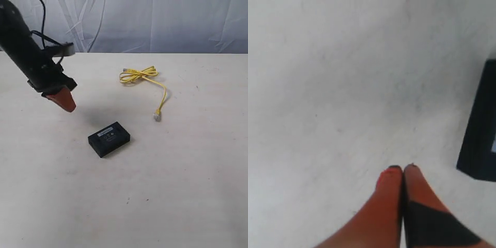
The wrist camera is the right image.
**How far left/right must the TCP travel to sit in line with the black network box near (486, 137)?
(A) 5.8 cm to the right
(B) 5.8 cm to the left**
(A)

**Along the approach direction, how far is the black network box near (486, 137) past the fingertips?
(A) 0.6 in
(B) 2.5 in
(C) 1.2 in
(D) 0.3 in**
(B)

